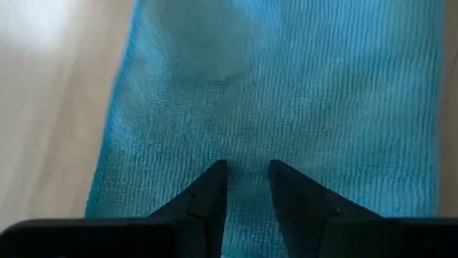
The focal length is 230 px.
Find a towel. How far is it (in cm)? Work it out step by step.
Location: (293, 81)
Opposite edges: (104, 128), (436, 128)
Size in pixels = 436 - 104 = 332 px
True size ≈ 16.5 cm
Depth = focal length × true size / size in pixels = 230 × 16.5 / 332 = 11.4 cm
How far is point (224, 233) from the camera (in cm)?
11.1
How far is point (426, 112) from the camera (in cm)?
10.4
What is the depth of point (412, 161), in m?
0.103
